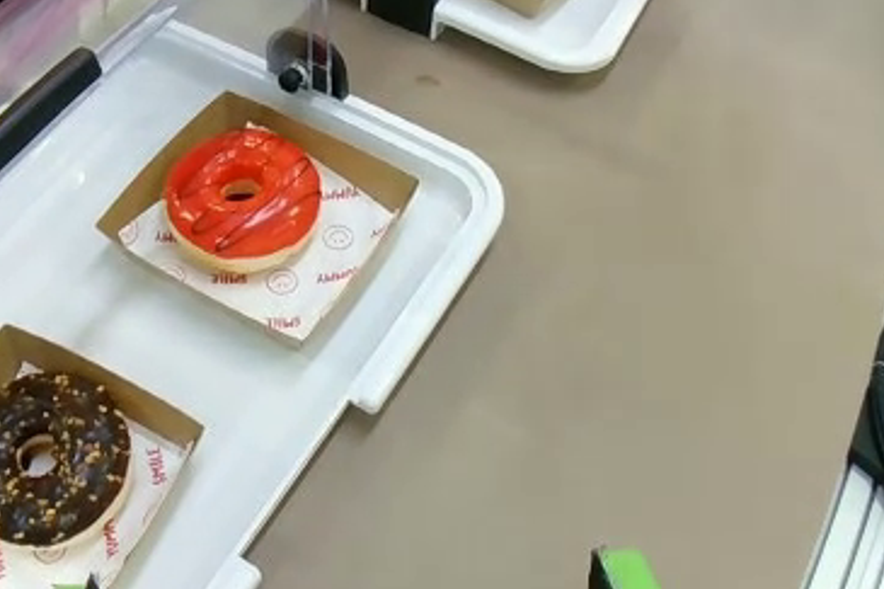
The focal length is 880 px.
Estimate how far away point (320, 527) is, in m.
0.436
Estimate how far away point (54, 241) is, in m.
0.513
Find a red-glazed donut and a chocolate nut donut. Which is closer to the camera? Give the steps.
Red-glazed donut: pixel (243, 192), depth ≈ 50.2 cm
Chocolate nut donut: pixel (44, 449), depth ≈ 41.9 cm
Comparison: 41.9 < 50.2
Closer: chocolate nut donut
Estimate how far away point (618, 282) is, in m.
0.515
